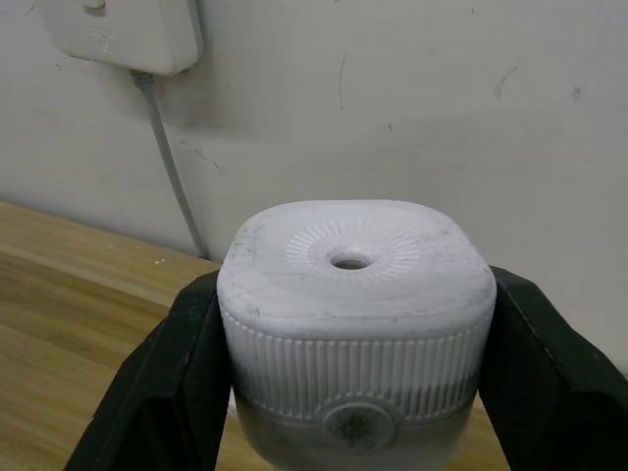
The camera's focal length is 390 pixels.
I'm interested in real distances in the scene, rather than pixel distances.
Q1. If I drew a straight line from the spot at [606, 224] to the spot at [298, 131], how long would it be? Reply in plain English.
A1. About 17.5 cm apart.

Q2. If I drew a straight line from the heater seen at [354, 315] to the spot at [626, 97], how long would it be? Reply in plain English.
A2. About 17.4 cm apart.

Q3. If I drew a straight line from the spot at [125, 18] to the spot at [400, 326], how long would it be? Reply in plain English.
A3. About 20.2 cm apart.

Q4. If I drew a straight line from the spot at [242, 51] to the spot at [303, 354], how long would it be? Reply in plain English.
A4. About 18.9 cm apart.

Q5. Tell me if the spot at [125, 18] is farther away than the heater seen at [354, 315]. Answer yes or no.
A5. yes

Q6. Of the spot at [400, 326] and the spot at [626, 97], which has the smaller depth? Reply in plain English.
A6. The spot at [400, 326] is closer to the camera.

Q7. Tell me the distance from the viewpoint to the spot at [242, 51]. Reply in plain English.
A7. Estimated at 20.6 cm.

